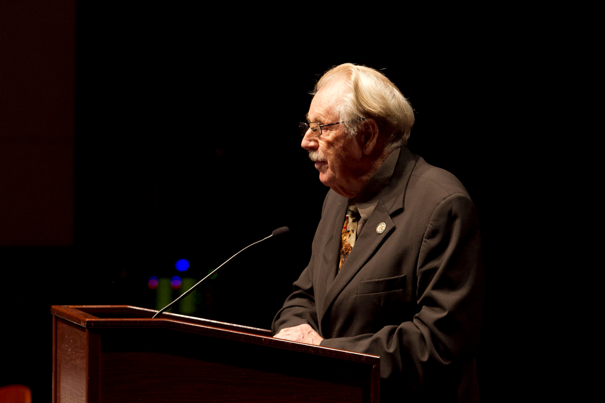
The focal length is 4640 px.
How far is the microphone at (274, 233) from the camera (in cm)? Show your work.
Opposite edges: (154, 314), (288, 227)
True size across the line of sight ≈ 31.5 cm
Size in pixels = √((288 - 154)² + (314 - 227)²) = 160 px
Distance from the camera = focal length · true size / size in pixels = 4640 · 31.5 / 160 = 913.5 cm
